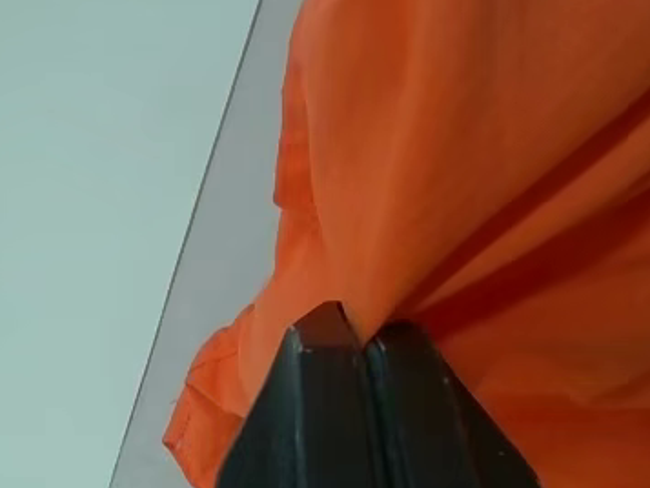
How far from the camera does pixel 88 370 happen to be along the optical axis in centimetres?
31.8

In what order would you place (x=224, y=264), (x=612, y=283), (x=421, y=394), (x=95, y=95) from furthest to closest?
(x=95, y=95)
(x=224, y=264)
(x=612, y=283)
(x=421, y=394)

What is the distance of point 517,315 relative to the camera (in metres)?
0.11

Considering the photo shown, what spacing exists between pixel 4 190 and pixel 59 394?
0.14 metres

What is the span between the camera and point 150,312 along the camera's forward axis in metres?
0.31

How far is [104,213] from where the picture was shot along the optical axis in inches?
13.95

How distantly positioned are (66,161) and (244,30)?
0.396 ft

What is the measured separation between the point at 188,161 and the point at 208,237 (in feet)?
0.15

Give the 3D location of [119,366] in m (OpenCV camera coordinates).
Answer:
(-0.091, 0.054, 0.310)

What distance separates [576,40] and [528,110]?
0.01 m

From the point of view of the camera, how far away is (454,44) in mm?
90

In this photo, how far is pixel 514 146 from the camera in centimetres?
9.0

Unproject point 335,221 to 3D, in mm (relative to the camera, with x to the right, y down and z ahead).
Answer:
(1, -3, 96)

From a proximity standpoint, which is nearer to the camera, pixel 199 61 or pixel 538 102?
pixel 538 102

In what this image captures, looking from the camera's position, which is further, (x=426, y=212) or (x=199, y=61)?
(x=199, y=61)

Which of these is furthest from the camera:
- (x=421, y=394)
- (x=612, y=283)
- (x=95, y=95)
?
(x=95, y=95)

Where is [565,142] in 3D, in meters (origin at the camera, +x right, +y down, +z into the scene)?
(0.029, -0.012, 0.092)

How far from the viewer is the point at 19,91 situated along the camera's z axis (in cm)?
43.8

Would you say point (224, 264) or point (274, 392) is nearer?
point (274, 392)

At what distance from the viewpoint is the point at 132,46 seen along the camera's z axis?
0.40m

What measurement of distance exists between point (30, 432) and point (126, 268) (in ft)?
0.29

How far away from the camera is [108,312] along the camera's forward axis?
0.33m
